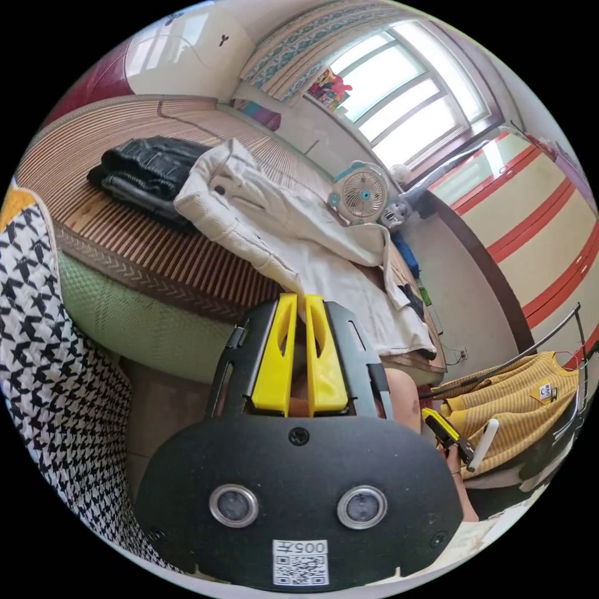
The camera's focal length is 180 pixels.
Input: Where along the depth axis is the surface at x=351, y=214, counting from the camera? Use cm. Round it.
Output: around 87 cm
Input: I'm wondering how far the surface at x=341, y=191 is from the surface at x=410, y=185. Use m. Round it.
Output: around 1.73 m
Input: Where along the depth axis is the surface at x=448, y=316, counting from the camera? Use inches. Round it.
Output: around 57 in
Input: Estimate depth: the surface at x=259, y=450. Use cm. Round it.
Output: around 4 cm
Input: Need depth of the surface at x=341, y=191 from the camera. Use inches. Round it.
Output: around 31 in
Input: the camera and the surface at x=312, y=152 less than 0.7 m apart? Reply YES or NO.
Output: NO
